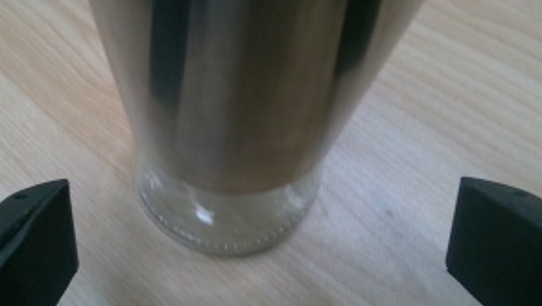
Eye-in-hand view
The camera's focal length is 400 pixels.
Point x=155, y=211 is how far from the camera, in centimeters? Its depth is about 13.1cm.
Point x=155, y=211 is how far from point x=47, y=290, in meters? Straight line: 0.062m.
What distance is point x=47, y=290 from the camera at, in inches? Looks like 2.7in.
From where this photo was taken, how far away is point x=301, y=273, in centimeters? Roughly 13.0cm from the viewpoint.
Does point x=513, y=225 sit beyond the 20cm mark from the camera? no
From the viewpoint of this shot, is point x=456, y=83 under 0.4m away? yes
